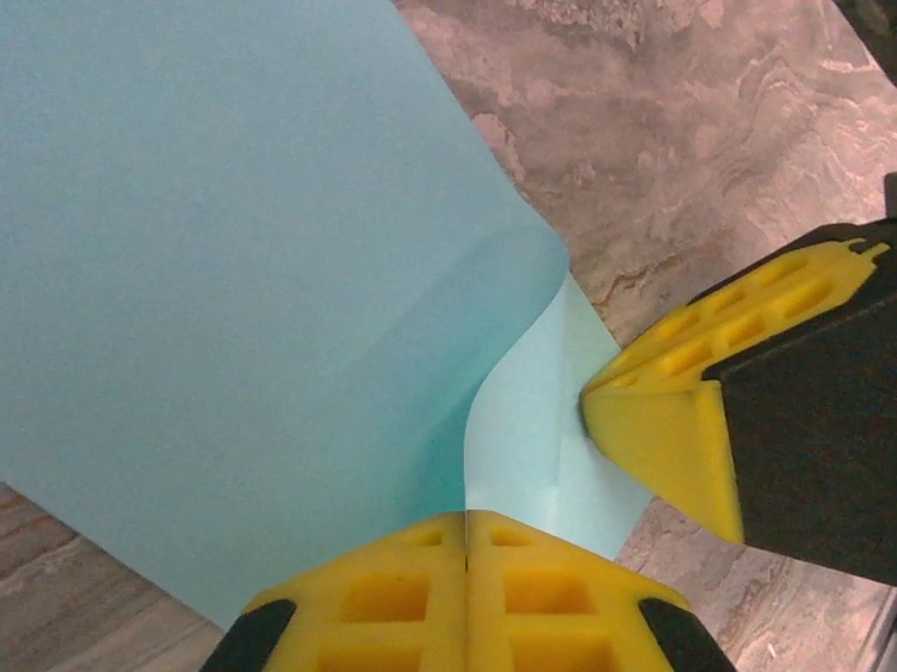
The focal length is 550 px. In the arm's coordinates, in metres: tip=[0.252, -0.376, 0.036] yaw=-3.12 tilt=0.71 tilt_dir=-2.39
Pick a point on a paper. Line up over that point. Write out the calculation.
Paper: pixel (275, 262)
Going straight down, the gripper lands at: (411, 513)
Error right in the picture: about -0.027 m
Error up in the picture: about 0.049 m
Picture right, in the arm's axes = (cos(yaw), sin(yaw)) = (cos(-3.12), sin(-3.12)) = (-1.000, -0.022)
Picture up, in the arm's axes = (-sin(yaw), cos(yaw)) = (0.022, -1.000)
Move = error right * picture right + error up * picture up = -0.027 * (-1.000, -0.022) + 0.049 * (0.022, -1.000) = (0.028, -0.048) m
Target = tip + move = (0.252, -0.376) + (0.028, -0.048) = (0.280, -0.424) m
Distance to move = sqrt(0.028^2 + (-0.048)^2) = 0.056 m
Already lined up (within 0.02 m)? 0.056 >= 0.02, so no
